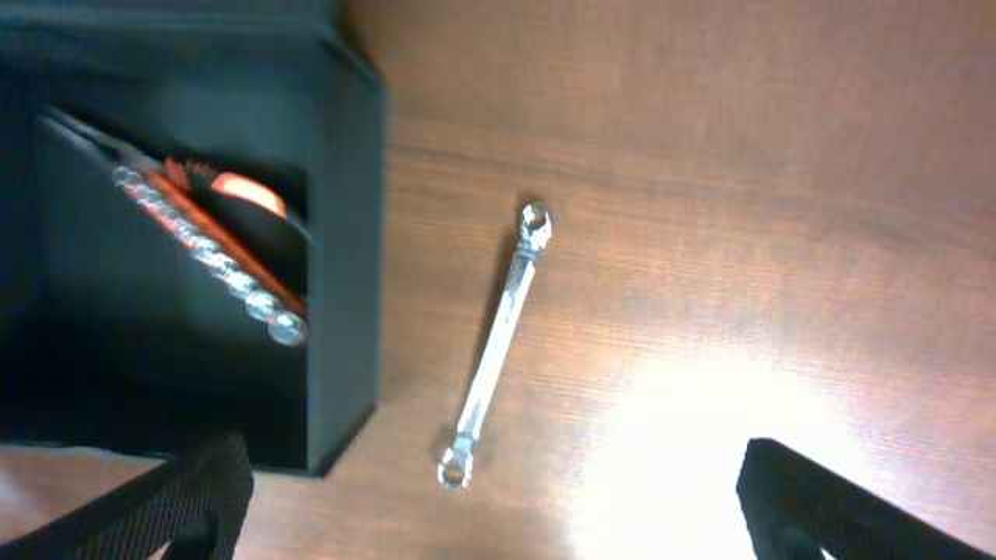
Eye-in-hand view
the wrench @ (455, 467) from fingertips, gripper axes - Left 0.9 in, then down 6.0 in, then forward 6.0 in.
